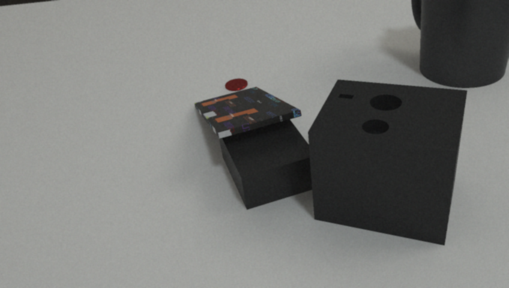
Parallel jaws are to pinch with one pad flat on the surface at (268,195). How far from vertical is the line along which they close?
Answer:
90 deg.
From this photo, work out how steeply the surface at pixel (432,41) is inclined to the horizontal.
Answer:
88 deg.
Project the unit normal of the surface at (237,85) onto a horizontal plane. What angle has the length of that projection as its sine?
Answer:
1 deg.
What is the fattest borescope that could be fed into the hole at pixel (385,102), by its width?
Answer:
19 millimetres.
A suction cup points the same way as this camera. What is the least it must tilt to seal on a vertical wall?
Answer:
35 deg.
